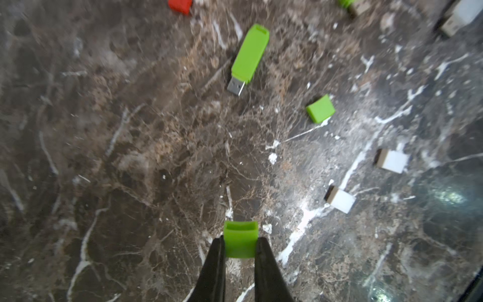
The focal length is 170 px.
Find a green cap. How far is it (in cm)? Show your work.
Pixel: (240, 235)
Opposite edges: (224, 239), (256, 240)
Size in pixels = sqrt((256 - 224)**2 + (240 - 239)**2) = 32 px
True size ~ 1.7 cm
Distance from the camera = focal length * true size / size in pixels = 170 * 1.7 / 32 = 9.0 cm
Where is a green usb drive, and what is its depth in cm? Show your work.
Pixel: (249, 52)
Opposite edges: (237, 55), (257, 64)
Size in pixels = sqrt((257 - 237)**2 + (64 - 55)**2) = 22 px
True size ~ 1.9 cm
Distance from the camera = focal length * true size / size in pixels = 170 * 1.9 / 22 = 14.7 cm
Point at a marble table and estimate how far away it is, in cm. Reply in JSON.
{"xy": [131, 157], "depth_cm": 16.3}
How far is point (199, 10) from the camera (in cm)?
15.0
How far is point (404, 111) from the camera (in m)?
0.150
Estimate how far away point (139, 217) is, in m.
0.167
